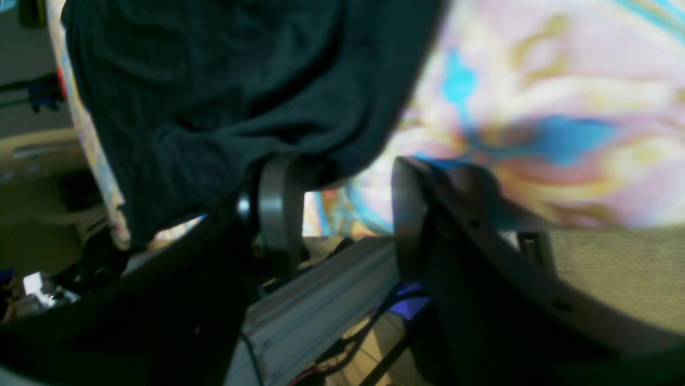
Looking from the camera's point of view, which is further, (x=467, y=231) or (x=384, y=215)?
(x=384, y=215)

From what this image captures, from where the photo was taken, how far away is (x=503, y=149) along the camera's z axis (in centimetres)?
8.5

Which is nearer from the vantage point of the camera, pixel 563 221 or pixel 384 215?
pixel 563 221

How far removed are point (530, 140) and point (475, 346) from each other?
0.056 m

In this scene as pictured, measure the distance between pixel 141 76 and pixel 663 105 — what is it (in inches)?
13.38

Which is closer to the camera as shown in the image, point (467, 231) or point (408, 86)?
point (467, 231)

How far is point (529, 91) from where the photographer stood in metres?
0.078

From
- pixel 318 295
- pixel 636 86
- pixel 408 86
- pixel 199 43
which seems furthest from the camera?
pixel 318 295

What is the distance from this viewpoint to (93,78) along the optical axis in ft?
1.272

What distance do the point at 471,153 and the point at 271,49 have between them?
0.103 meters

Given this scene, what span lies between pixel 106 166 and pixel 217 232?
0.617 meters

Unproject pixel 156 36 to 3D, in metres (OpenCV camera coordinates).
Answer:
(-0.147, -0.124, 0.229)

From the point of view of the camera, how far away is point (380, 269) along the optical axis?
338mm

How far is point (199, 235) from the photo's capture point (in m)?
0.075

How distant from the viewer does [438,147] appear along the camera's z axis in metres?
0.098

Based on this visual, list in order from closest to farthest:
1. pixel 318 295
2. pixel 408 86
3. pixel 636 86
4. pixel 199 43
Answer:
pixel 636 86 → pixel 408 86 → pixel 199 43 → pixel 318 295

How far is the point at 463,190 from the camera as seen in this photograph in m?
0.088

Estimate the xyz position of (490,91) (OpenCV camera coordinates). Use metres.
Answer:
(0.042, -0.029, 0.084)

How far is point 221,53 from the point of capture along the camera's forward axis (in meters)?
0.173

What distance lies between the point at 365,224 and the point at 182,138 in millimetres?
152

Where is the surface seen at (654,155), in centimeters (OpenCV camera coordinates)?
(7.1, -0.9, 6.5)

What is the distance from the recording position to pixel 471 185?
3.48 inches

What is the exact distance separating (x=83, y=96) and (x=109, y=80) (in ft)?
0.520
